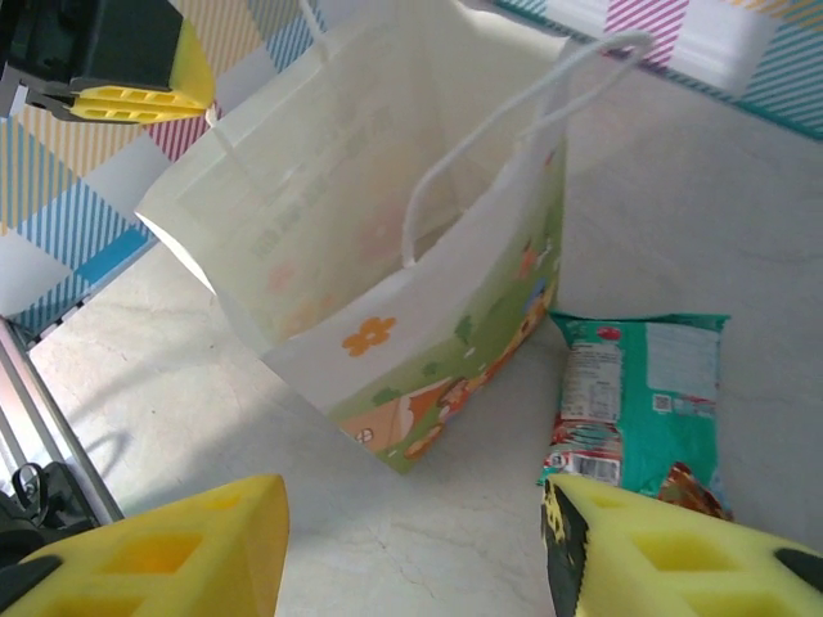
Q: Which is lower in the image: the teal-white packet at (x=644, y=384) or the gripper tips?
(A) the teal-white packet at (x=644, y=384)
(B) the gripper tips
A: (B)
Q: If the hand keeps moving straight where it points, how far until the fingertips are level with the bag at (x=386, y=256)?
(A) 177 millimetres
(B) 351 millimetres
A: (B)
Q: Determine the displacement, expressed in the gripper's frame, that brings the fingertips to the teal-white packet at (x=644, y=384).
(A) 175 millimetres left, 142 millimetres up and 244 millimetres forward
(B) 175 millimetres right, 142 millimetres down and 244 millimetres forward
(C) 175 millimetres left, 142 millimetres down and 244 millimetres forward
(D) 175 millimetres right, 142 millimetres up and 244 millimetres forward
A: (B)
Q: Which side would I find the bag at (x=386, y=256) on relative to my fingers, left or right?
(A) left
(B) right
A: (A)
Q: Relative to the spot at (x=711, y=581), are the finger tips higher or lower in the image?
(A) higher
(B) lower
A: (A)
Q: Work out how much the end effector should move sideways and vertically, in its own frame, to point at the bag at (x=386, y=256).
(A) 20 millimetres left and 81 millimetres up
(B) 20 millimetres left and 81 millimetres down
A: (B)
